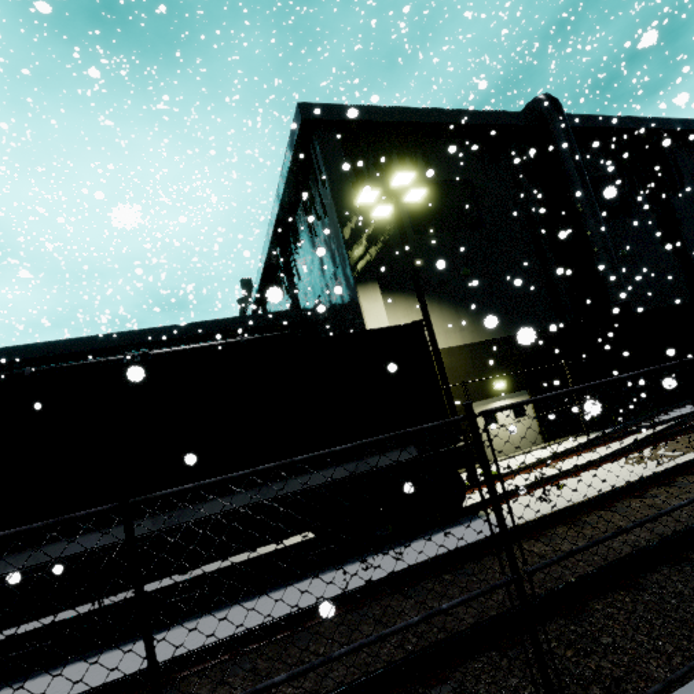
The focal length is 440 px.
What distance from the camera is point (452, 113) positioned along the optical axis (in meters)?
20.9

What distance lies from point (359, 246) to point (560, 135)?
39.2 ft

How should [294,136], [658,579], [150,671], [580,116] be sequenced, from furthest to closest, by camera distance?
[580,116] → [294,136] → [658,579] → [150,671]

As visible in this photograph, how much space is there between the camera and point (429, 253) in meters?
19.6

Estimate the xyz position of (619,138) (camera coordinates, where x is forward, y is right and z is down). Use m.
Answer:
(25.52, 15.47, -11.76)

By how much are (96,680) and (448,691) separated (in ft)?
15.3

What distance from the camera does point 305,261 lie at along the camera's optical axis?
24.9 meters

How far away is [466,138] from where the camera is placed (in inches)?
871

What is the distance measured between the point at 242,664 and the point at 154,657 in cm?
320

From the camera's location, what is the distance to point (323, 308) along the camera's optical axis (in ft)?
16.1

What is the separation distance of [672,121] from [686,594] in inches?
1240

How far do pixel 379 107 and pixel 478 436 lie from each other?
20059mm

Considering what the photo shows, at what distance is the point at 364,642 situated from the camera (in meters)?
2.23

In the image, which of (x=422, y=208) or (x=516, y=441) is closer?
(x=516, y=441)

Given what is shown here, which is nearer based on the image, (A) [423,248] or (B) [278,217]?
(A) [423,248]

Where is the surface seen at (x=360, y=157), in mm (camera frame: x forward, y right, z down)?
(19941, 648, -8209)

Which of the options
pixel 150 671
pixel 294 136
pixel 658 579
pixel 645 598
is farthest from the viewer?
pixel 294 136

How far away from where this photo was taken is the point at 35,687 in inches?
212

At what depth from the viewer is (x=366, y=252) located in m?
18.1

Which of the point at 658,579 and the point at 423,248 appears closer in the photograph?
the point at 658,579

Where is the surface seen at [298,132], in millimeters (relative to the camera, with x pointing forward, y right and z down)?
(19069, -1941, -8797)

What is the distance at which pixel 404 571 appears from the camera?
5.55 meters

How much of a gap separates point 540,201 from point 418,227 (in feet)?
22.1
